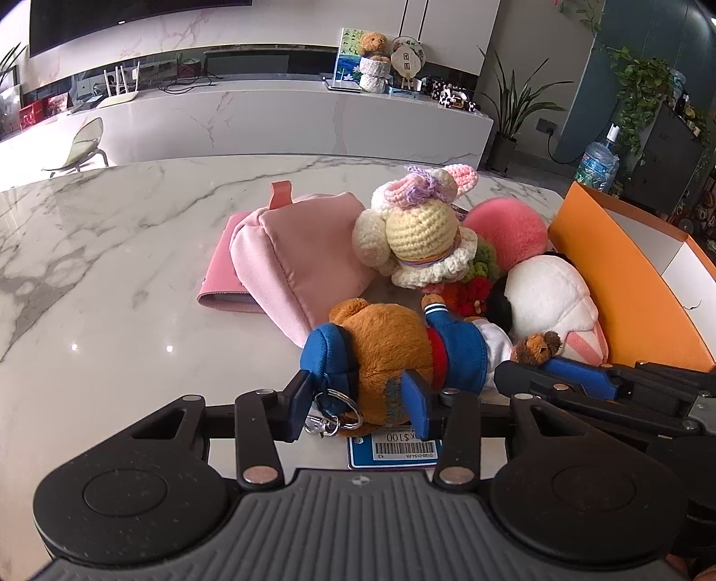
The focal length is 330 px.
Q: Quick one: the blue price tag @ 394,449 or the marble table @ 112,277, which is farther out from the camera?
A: marble table
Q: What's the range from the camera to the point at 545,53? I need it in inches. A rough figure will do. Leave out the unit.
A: 52
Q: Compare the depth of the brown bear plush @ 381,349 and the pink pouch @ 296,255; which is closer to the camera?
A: brown bear plush
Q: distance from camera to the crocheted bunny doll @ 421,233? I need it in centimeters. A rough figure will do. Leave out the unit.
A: 20
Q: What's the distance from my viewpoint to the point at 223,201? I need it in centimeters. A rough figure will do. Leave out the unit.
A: 33
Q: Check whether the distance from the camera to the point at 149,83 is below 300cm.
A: Yes.
